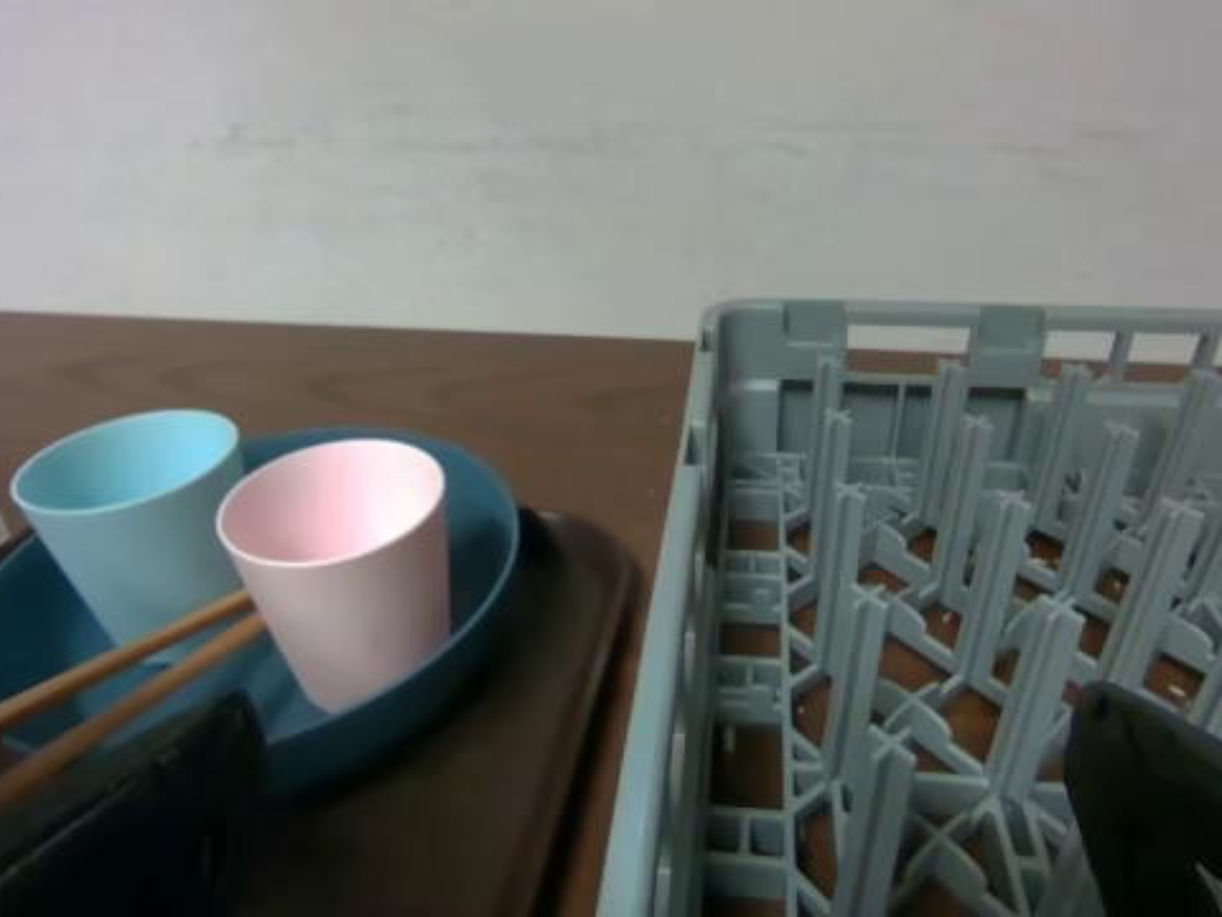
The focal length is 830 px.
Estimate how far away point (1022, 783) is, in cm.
25.6
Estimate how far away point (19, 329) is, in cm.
65.4
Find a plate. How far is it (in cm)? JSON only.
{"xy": [29, 627], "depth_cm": 30.6}
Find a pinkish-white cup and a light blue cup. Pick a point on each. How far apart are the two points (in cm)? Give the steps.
Pinkish-white cup: at (334, 513), depth ≈ 31.2 cm
Light blue cup: at (90, 475), depth ≈ 31.7 cm
Offset in the image plane ≈ 9.8 cm
Depth offset = 31.7 − 31.2 = 0.5 cm
Total distance = √(offset in the image plane² + depth offset²) = √(9.8² + 0.5²) = 9.8 cm
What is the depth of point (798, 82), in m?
0.500
